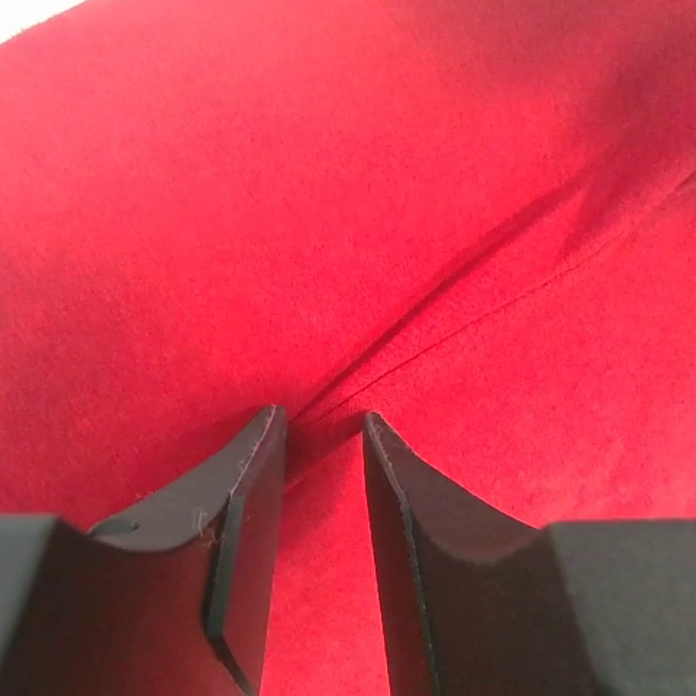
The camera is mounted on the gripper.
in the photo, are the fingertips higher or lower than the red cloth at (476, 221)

The fingertips are lower in the photo.

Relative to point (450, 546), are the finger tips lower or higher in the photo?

In the photo, the finger tips appear higher than point (450, 546).

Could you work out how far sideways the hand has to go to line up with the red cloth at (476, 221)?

Roughly 4.3 centimeters right for the red cloth at (476, 221).

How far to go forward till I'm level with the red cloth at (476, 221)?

4.7 centimeters.

